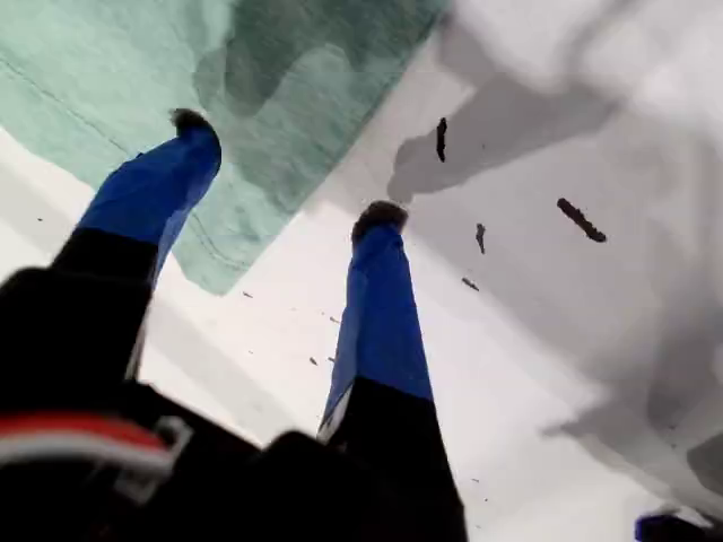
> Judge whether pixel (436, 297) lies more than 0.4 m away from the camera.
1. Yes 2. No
2
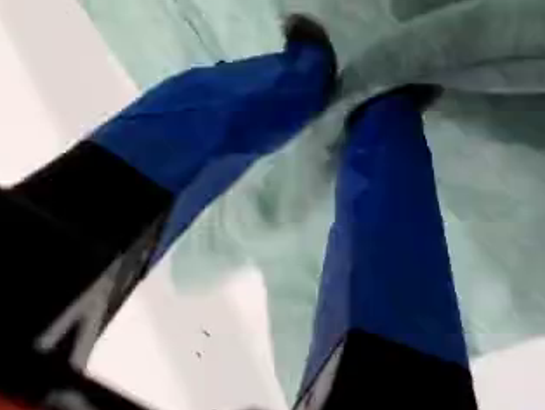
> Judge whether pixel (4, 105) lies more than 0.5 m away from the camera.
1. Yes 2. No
2
